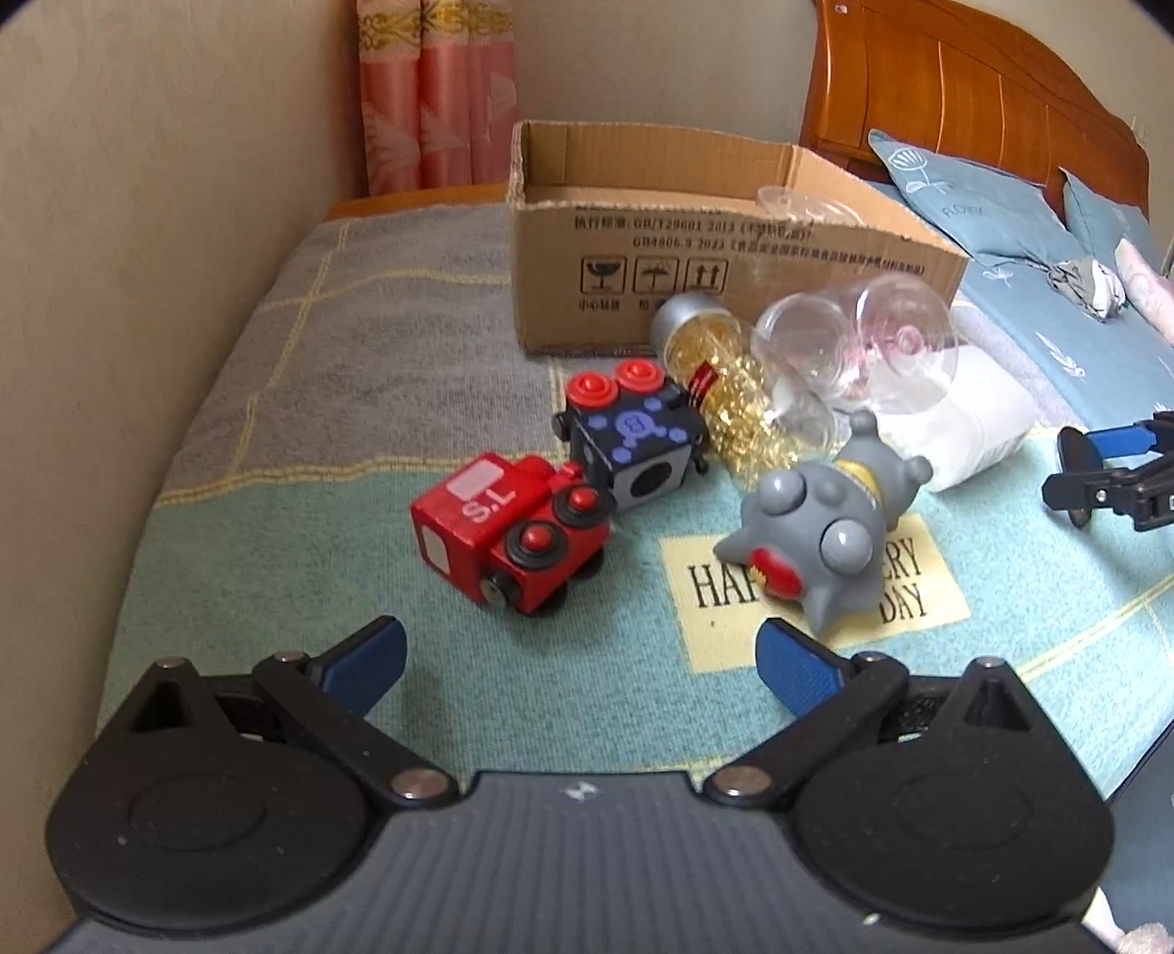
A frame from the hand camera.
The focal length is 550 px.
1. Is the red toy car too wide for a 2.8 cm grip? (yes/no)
yes
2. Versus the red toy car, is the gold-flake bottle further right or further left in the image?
right
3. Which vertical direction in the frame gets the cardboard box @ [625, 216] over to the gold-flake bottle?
down
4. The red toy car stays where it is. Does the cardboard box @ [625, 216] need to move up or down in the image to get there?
down
